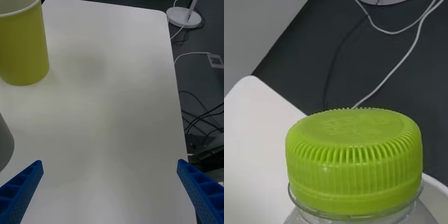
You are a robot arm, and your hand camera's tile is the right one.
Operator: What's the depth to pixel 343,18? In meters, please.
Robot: 1.79 meters
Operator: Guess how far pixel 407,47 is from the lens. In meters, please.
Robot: 1.54 meters
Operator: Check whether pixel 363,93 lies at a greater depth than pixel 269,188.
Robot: Yes
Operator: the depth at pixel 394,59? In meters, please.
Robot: 1.55 meters
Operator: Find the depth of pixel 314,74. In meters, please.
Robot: 1.71 meters
